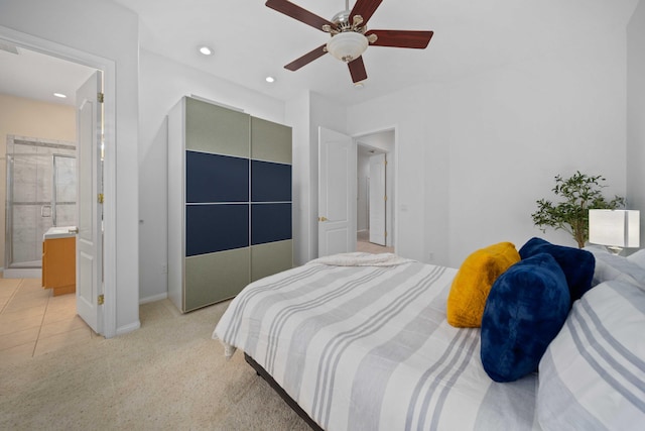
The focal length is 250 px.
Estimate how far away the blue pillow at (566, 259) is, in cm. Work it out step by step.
Edge pixels: (531, 238), (590, 288)
Real span ≈ 32.2 cm
Apparent span = sqrt((590 - 531)^2 + (288 - 238)^2) = 77 px
Depth = focal length * real span / apparent span = 250 * 32.2 / 77 = 104.5 cm
